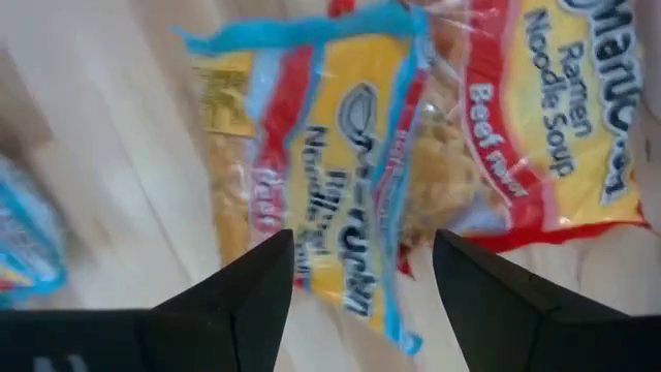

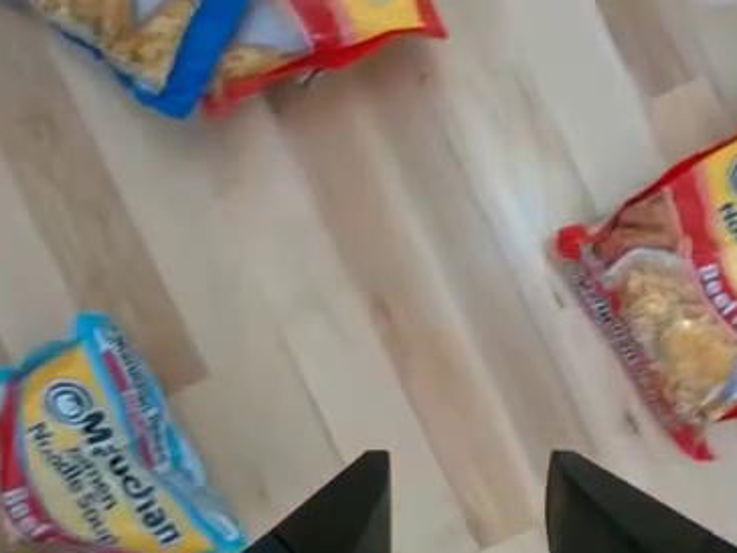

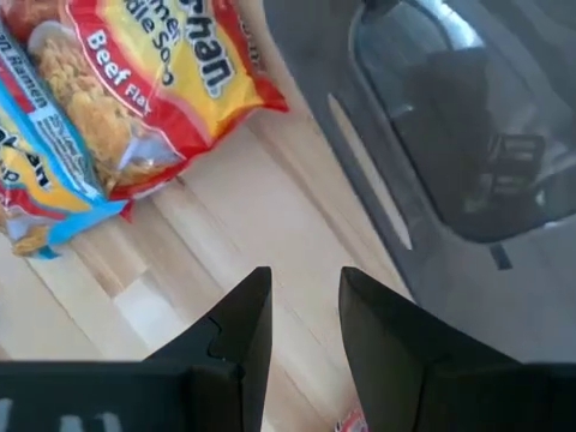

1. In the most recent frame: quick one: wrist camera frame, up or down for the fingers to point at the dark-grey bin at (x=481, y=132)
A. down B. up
B. up
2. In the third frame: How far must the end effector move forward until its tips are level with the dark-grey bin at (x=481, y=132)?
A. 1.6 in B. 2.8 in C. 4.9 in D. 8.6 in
B. 2.8 in
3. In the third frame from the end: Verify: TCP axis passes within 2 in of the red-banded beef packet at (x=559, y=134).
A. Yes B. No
B. No
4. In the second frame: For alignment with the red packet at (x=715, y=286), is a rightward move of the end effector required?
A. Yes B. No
A. Yes
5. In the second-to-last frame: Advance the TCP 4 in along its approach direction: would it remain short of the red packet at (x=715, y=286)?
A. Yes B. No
A. Yes
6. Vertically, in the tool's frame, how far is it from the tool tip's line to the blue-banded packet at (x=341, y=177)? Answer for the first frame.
Up: 0.6 in.
